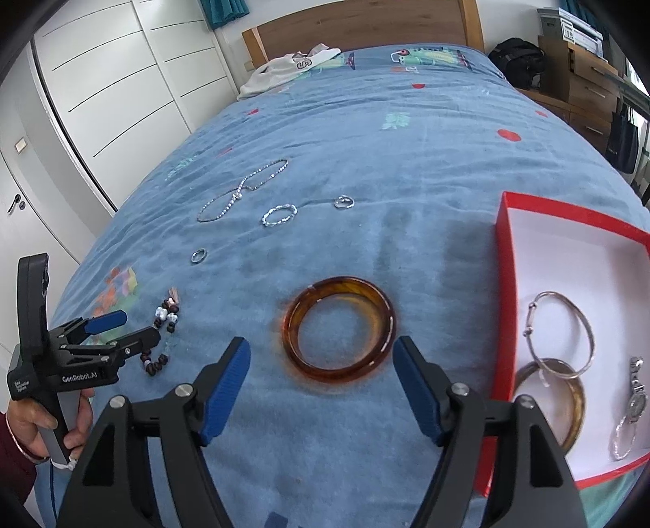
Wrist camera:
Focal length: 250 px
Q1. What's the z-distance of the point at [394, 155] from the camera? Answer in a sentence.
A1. Seen from the camera, the point at [394, 155] lies at a depth of 28.1 centimetres.

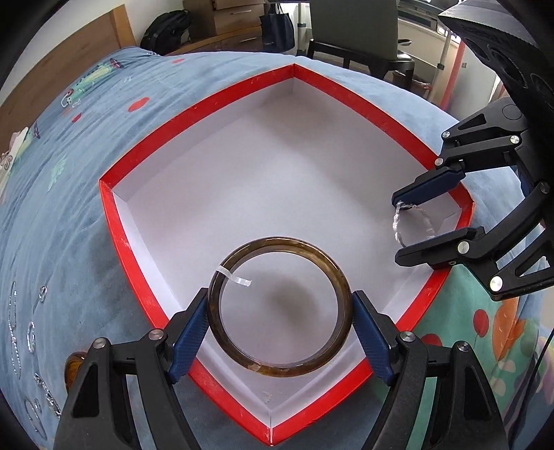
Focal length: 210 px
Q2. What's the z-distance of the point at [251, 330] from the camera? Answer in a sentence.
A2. Seen from the camera, the point at [251, 330] lies at a depth of 11.0 centimetres.

